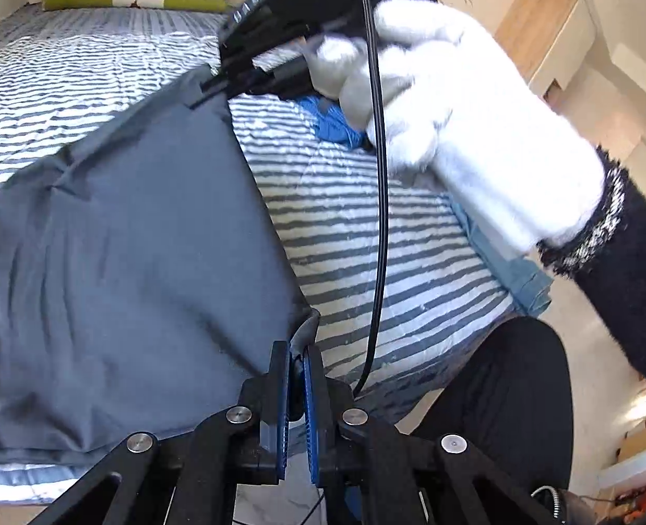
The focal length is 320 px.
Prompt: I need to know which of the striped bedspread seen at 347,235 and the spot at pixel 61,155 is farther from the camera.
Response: The striped bedspread seen at 347,235

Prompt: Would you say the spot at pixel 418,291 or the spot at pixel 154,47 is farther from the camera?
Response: The spot at pixel 154,47

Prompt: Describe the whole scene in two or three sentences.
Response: A black gripper at the bottom of the view holds a corner of a plain dark grey cloth over a bed with a striped cover. Another black gripper, next to a hand in a fluffy white glove, holds the cloth further up. A dark-clothed knee and a pale floor can be seen on the right.

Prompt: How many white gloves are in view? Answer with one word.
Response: One

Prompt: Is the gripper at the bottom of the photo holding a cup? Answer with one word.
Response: No

